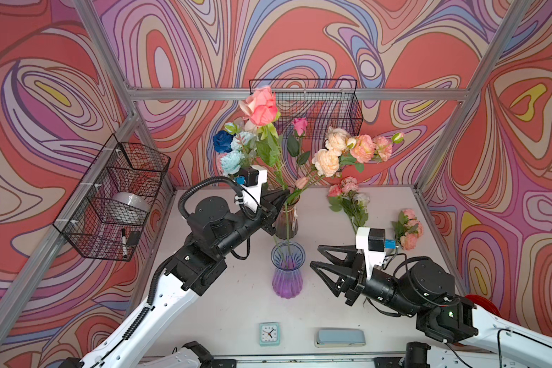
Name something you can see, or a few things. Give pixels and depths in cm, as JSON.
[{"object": "cream carnation stem", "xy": [326, 161], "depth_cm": 71.6}, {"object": "pink tulip bud stem", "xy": [300, 183], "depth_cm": 83.2}, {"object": "pink carnation stem", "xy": [365, 149], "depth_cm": 70.5}, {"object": "purple glass vase", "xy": [287, 258], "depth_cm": 81.7}, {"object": "small teal alarm clock", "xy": [269, 332], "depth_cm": 79.6}]
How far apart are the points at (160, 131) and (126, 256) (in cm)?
56.0
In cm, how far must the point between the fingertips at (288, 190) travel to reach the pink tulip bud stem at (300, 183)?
24.7
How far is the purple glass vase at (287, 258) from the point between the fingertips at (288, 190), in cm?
29.6
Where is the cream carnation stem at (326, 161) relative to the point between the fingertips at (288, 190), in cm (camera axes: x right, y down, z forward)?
10.6, -8.9, 12.3
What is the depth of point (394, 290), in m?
0.471
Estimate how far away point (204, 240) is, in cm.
44.0
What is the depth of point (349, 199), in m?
1.176
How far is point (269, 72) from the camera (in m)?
0.900
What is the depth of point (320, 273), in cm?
50.2
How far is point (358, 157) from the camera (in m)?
0.715
